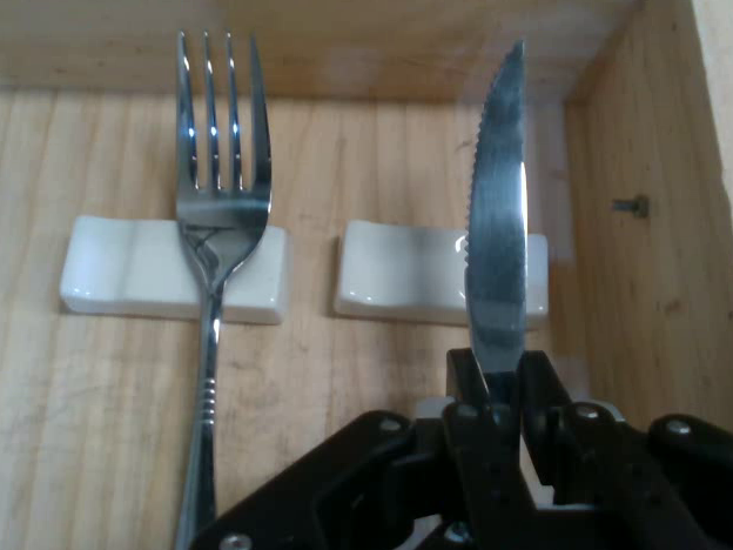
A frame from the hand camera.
### Say which is more distant from the camera: the steel knife at (498, 257) or the surface at (31, 49).
the surface at (31, 49)

### Estimate the distance that separates the surface at (145, 275) and the steel fork at (214, 263). Measure in inches. Round it.
about 1 in

### How far from the camera would you say the steel fork at (214, 263) is (inches)? Round it.
about 10 in

### 5 in: is the surface at (174, 517) farther than that from the camera?
yes

### Tell me the distance between the camera and the surface at (711, 370). Measure in inches. Round it.
about 7 in

### How far is the surface at (18, 436) from me, looking through this camera (inches)? Round it.
about 10 in

